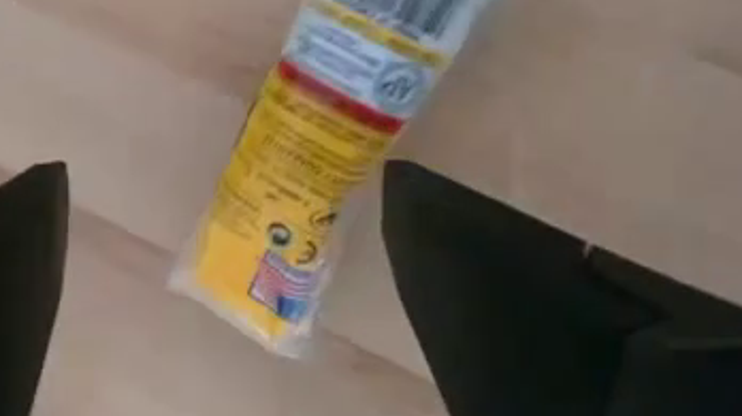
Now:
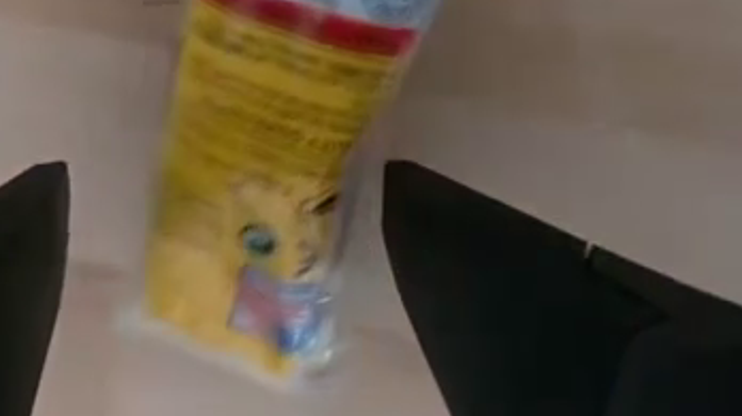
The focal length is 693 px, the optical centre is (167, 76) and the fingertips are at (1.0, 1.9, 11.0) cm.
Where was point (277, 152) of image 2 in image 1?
[303, 179]
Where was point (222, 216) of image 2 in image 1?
[258, 214]
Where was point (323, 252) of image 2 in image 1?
[320, 251]
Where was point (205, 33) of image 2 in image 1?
[275, 96]
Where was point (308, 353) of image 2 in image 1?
[298, 320]
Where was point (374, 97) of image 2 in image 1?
[371, 155]
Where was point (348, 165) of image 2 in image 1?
[348, 196]
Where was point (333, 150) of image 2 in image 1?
[340, 183]
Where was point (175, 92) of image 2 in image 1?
[246, 129]
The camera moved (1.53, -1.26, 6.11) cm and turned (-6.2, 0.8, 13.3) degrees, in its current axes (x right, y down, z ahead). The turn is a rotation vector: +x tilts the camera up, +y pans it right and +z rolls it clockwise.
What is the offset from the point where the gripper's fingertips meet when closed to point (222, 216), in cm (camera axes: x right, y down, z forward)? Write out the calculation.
Same point in image 1: (258, 214)
Lens distortion: small
Without the rotation = (258, 214) rotated by (6.2, -0.8, -13.3) degrees = (267, 115)
Disparity in y = 115 − 216 = -101 px
Pixels from centre = 115 − 76 = 39 px
Depth = (focal length × move down − pixels from centre × move ahead) ÷ disparity = (693 × (-1.26) − 39 × 6.11) ÷ (-101) = (-873.18 − 238.29) ÷ (-101) = -1111.47 ÷ (-101) = 11.0 cm
Right of the camera = (x − centre x) × depth ÷ focal length = (222 − 167) × 11.0 ÷ 693 = 0.9 cm
Down from the camera = (y − centre y) × depth ÷ focal length = (216 − 76) × 11.0 ÷ 693 = 2.2 cm
From the fingertips = (right, down, depth) − fingertips = (0.9, 2.2, 11.0) − (1.0, 1.9, 11.0) = (-0.1, 0.3, 0.0) cm
Between the fingers? yes
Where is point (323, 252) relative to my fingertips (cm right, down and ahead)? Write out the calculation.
Same point in image 1: (320, 251)
Lens distortion: small
Without the rotation = (320, 251) rotated by (6.2, -0.8, -13.3) degrees = (334, 136)
Disparity in y = 136 − 252 = -116 px
Pixels from centre = 136 − 76 = 60 px
Depth = (focal length × move down − pixels from centre × move ahead) ÷ disparity = (693 × (-1.26) − 60 × 6.11) ÷ (-116) = (-873.18 − 366.6) ÷ (-116) = -1239.78 ÷ (-116) = 10.7 cm
Right of the camera = (x − centre x) × depth ÷ focal length = (323 − 167) × 10.7 ÷ 693 = 2.4 cm
Down from the camera = (y − centre y) × depth ÷ focal length = (252 − 76) × 10.7 ÷ 693 = 2.7 cm
From the fingertips = (right, down, depth) − fingertips = (2.4, 2.7, 10.7) − (1.0, 1.9, 11.0) = (1.4, 0.8, -0.3) cm
Between the fingers? yes
